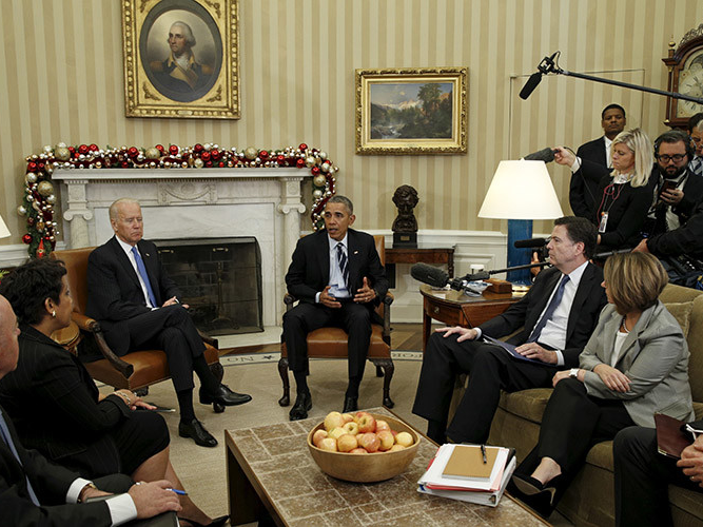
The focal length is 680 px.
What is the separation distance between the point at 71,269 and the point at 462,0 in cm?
446

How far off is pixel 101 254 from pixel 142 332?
562mm

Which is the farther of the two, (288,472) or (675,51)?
(675,51)

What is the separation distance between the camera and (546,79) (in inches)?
258

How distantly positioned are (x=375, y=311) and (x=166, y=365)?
1460 mm

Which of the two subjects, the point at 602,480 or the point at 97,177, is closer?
the point at 602,480

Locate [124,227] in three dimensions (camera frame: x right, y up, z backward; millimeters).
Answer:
(-1418, 228, -4270)

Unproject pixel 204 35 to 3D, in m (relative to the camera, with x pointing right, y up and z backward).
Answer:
(-1.35, 2.10, -6.27)

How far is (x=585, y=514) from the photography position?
2891 mm

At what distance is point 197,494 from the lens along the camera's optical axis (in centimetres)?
330

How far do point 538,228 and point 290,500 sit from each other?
486 centimetres

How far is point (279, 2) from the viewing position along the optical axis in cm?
653

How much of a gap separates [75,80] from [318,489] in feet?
15.8

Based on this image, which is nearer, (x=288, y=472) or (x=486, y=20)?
(x=288, y=472)

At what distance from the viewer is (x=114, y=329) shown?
13.2 ft

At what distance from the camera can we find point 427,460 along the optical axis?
262 centimetres

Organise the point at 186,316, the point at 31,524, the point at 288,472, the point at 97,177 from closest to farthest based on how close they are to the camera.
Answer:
the point at 31,524, the point at 288,472, the point at 186,316, the point at 97,177

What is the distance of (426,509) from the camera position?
2.26 meters

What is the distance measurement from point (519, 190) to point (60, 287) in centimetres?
299

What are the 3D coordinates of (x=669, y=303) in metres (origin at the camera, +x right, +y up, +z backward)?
(1.53, -0.19, -3.28)

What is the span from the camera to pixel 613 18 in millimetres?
6294

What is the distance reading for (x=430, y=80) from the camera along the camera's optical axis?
21.8 feet

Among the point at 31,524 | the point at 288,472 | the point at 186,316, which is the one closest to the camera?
the point at 31,524
